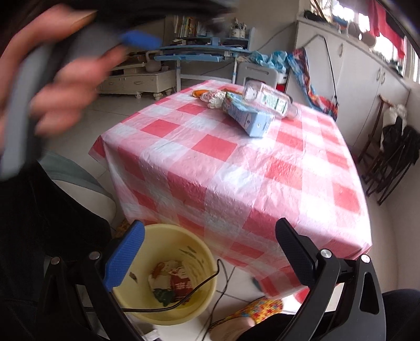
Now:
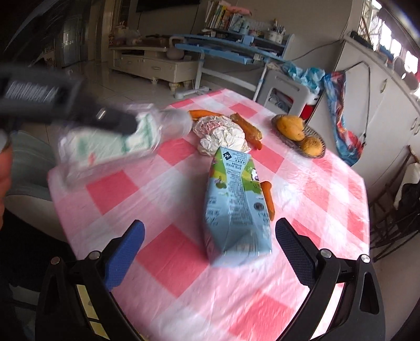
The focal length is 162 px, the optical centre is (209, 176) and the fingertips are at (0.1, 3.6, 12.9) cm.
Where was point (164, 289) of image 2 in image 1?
[215, 158]
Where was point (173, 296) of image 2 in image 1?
[222, 161]
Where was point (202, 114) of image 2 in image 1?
[202, 92]
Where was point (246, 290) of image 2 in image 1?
[264, 156]
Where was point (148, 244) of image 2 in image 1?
[197, 143]
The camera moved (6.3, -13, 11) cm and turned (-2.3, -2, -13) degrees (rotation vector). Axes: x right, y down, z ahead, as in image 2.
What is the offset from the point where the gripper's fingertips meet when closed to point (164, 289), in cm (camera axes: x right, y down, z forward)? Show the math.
In image 1: (215, 158)
Lens distortion: too large to triangulate
Estimated depth ~ 11.4 cm
Right of the camera ~ -4.0 cm
Down from the camera ~ 10.0 cm
From the fingertips = (right, down, depth) - fingertips = (-4.0, 10.0, 11.4) - (0.1, 3.6, 12.9) = (-4.1, 6.4, -1.5) cm
Between the fingers? no
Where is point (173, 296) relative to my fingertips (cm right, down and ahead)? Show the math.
In image 1: (222, 161)
Lens distortion: too large to triangulate
Estimated depth ~ 11.1 cm
Right of the camera ~ -3.2 cm
Down from the camera ~ 10.6 cm
From the fingertips = (right, down, depth) - fingertips = (-3.2, 10.6, 11.1) - (0.1, 3.6, 12.9) = (-3.3, 7.0, -1.8) cm
Between the fingers? no
